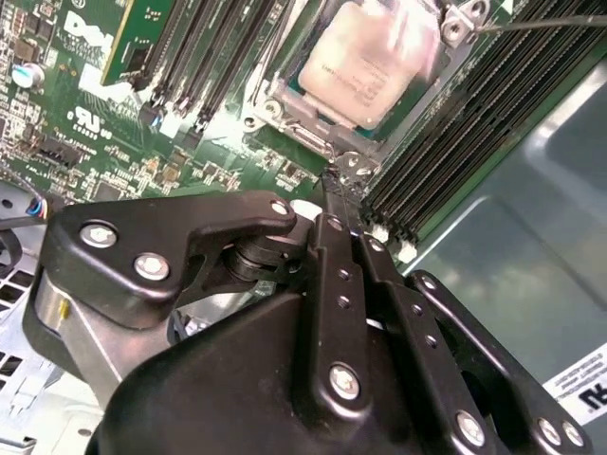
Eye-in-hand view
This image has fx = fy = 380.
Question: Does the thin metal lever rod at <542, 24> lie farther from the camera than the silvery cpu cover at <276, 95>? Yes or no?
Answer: No

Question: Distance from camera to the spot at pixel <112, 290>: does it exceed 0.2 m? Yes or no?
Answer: No

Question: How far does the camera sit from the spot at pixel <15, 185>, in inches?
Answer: Approximately 7.6 in.

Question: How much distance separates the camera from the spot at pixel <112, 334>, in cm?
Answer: Looks like 6.7 cm.

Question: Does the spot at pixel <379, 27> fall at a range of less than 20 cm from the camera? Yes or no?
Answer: Yes

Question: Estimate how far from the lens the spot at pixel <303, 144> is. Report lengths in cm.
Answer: Approximately 18.1 cm.

